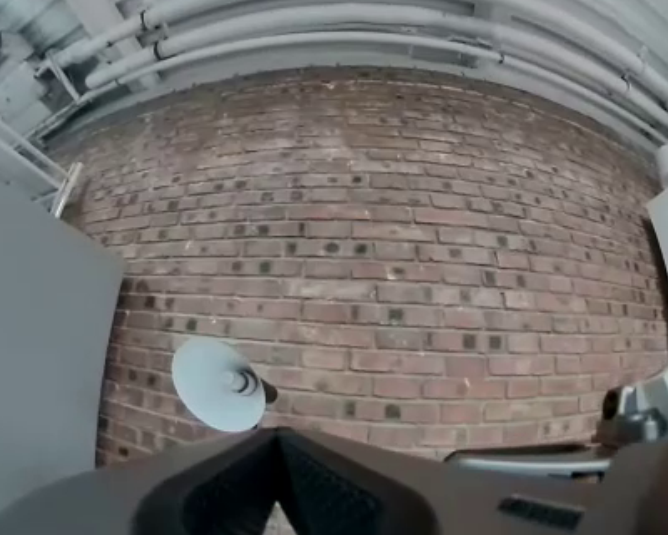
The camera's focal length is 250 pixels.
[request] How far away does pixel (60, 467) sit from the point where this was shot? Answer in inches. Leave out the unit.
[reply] 9.8
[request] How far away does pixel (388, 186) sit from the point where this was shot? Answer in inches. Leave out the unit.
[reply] 31.0
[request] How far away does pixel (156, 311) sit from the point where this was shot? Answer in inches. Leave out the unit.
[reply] 23.7
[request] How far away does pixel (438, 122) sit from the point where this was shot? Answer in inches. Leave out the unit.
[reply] 36.3
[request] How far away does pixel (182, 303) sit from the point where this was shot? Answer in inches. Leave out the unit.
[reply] 24.3
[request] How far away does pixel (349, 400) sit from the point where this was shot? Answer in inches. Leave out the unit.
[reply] 21.6
